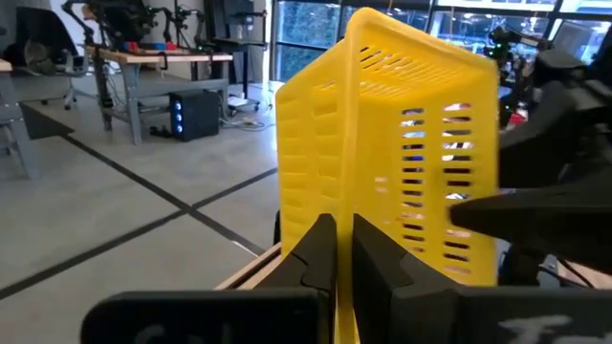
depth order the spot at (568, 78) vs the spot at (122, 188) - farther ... the spot at (122, 188)
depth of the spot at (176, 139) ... 3.5m
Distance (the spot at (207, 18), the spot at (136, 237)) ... 3.4m
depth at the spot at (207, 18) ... 4.2m
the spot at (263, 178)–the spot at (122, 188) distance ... 1.1m
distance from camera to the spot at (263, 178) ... 2.8m
